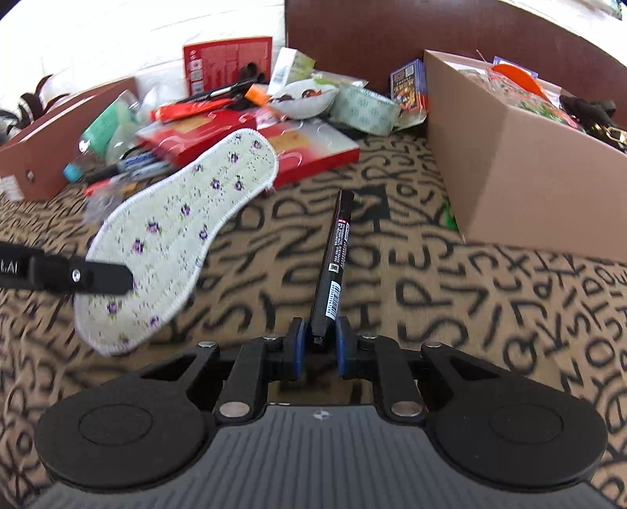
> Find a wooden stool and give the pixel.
I can't tell, because I don't see any wooden stool.
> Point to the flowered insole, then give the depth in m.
183,243, 0.170 m
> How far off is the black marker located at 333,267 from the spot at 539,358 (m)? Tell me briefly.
Best guess: 0.149 m.
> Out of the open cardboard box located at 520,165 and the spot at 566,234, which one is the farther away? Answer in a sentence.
The spot at 566,234 is more distant.
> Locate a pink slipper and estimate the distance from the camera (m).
This photo doesn't show any pink slipper.
